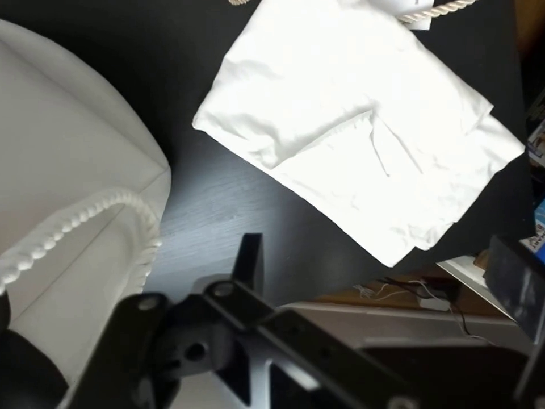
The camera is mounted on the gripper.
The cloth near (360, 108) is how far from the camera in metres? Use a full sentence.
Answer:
Seen from the camera, the cloth near (360, 108) lies at a depth of 0.526 m.
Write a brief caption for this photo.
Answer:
Folded white fabric on a dark table
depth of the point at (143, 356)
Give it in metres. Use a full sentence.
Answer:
The z-distance from the camera to the point at (143, 356) is 0.090 m.
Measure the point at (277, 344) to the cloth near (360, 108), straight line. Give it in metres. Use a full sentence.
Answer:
The estimated distance from the cloth near (360, 108) to the point at (277, 344) is 0.477 m.
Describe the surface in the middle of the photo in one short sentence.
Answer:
It is a dark, flat tabletop with a faint sheen.
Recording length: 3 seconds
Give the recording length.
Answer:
3 seconds
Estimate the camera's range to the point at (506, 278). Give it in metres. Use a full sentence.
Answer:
The point at (506, 278) has a depth from the camera of 0.143 m.
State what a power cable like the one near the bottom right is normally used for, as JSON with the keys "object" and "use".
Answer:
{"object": "power cable", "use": "carrying electricity to devices"}
